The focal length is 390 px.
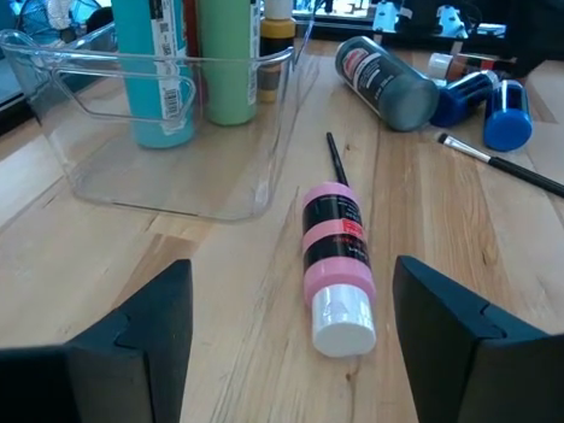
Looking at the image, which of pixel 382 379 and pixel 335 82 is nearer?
pixel 382 379

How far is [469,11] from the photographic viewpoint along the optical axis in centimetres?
57.0

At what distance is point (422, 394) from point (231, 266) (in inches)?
5.91

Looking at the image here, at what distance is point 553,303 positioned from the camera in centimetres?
21.7

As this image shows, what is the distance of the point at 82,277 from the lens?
0.211 meters

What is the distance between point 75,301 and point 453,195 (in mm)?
257

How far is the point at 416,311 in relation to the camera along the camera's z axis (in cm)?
9.1

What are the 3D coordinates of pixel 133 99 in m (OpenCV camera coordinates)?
(-0.080, -0.060, 0.204)

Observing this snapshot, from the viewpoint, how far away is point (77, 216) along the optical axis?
0.253 meters

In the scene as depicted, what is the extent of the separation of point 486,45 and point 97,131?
0.534 m

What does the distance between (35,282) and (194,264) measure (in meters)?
0.089

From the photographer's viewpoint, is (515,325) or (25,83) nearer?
(515,325)

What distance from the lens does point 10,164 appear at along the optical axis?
0.984 ft

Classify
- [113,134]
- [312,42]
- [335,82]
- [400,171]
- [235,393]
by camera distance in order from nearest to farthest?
[235,393], [113,134], [400,171], [335,82], [312,42]

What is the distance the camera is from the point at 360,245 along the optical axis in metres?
0.205

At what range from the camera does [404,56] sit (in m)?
0.547

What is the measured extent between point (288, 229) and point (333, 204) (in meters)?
0.041

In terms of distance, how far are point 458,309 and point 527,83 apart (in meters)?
0.500

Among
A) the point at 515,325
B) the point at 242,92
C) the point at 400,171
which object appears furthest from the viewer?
the point at 400,171

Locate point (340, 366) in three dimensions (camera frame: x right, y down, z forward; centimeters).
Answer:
(2.6, 7.1, 18.0)

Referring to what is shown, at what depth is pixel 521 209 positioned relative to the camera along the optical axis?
0.282m

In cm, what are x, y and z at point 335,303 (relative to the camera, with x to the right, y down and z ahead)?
(2.3, 4.1, 17.5)

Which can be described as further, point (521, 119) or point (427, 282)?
point (521, 119)
